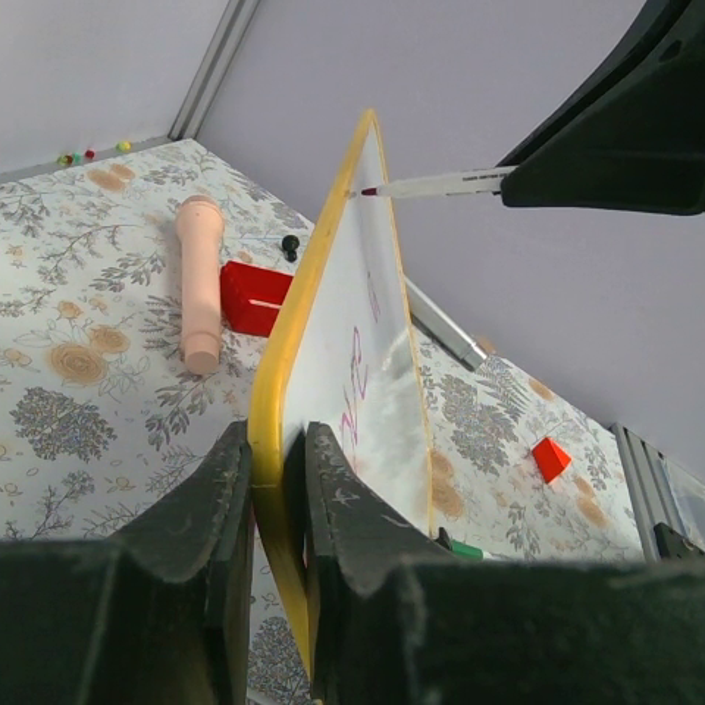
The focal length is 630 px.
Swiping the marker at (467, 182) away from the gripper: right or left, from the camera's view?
Right
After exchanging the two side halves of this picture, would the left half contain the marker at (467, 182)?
Yes
